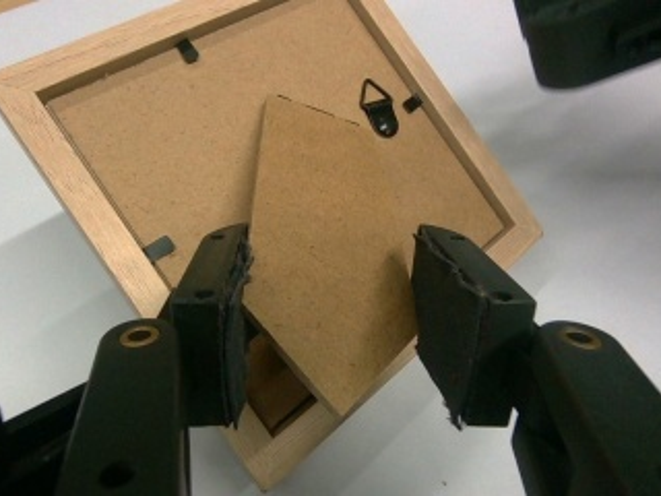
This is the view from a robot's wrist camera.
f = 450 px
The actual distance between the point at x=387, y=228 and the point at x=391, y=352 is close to 0.03 meters.
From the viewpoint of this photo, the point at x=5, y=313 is 0.15 meters away.
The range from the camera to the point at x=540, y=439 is 0.07 meters.
